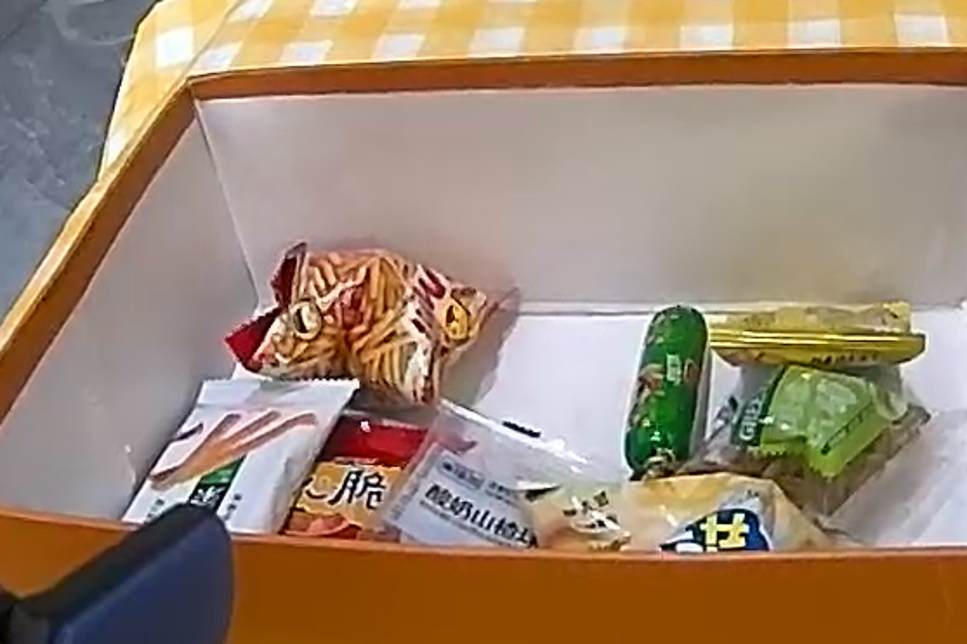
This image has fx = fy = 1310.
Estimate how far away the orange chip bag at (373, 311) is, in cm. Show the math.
Physical span ≈ 4.8 cm
Opposite edges: (360, 383), (386, 250)
Apparent span = sqrt((386 - 360)^2 + (383 - 250)^2) = 136 px
Depth = focal length * physical span / apparent span = 1310 * 4.8 / 136 = 46.2 cm
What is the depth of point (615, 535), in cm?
36.8
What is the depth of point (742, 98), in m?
0.443
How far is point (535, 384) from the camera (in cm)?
48.1
